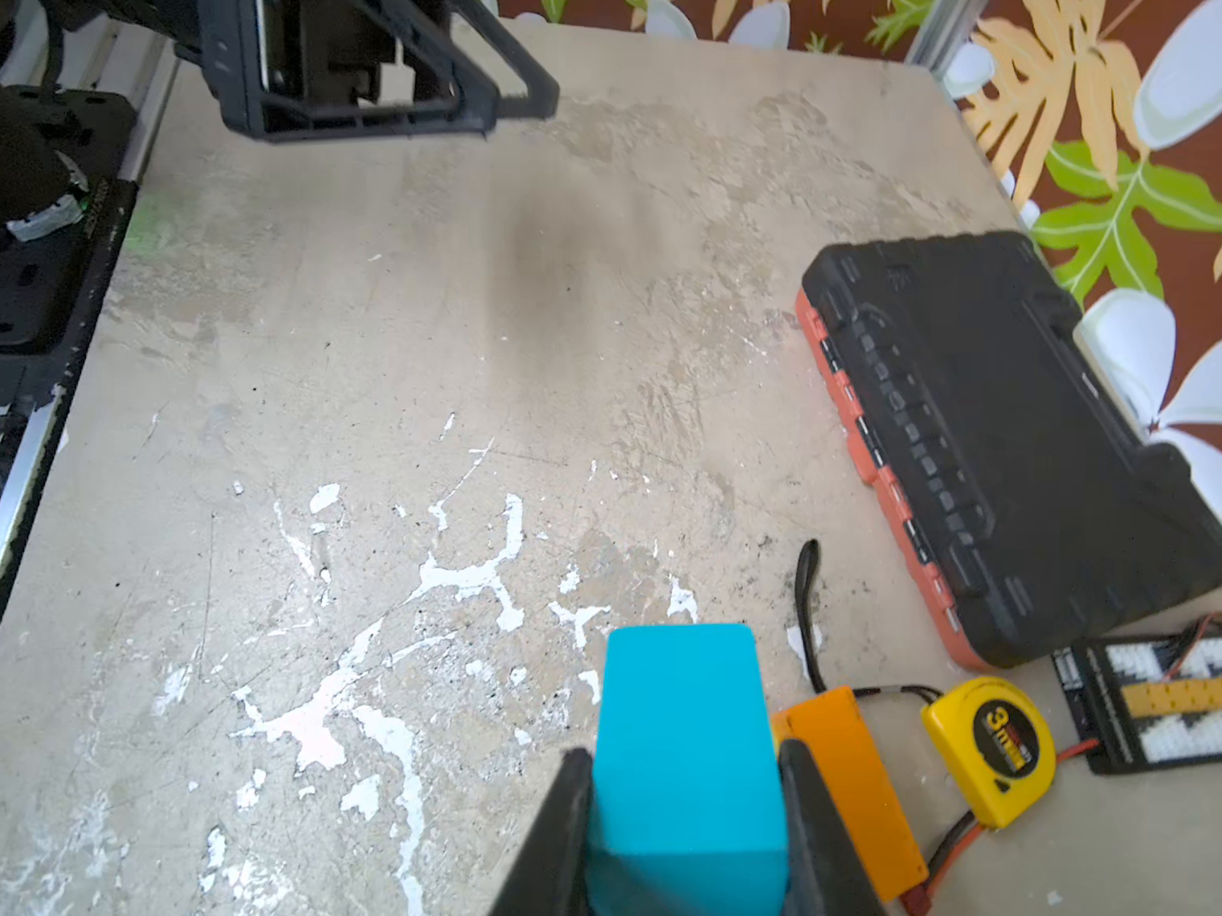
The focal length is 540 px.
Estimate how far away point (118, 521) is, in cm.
26.8
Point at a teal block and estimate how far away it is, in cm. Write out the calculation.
Location: (687, 824)
Edges: (594, 791), (780, 791)
Apparent size = 780 - 594 = 186 px
Real size ≈ 2.8 cm
Depth = focal length × real size / apparent size = 540 × 2.8 / 186 = 8.1 cm
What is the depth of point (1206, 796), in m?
0.312
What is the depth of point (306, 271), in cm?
35.0
